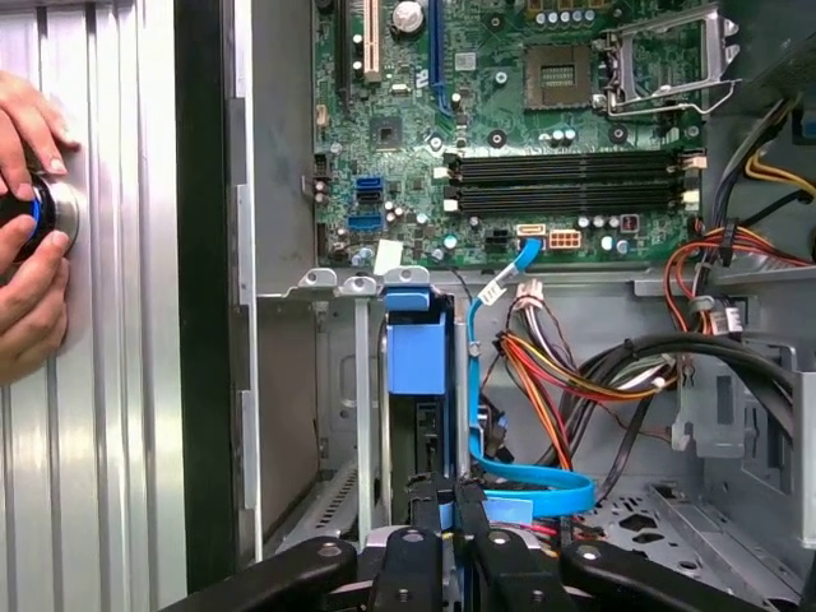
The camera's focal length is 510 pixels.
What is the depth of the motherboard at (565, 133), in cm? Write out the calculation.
Actual span ~ 24.5 cm
Opposite edges: (315, 133), (701, 133)
Apparent span = 701 - 315 = 386 px
Depth = focal length * actual span / apparent span = 510 * 24.5 / 386 = 32.4 cm
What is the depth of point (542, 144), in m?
0.320
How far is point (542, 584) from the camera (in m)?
0.091
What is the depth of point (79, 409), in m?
0.379
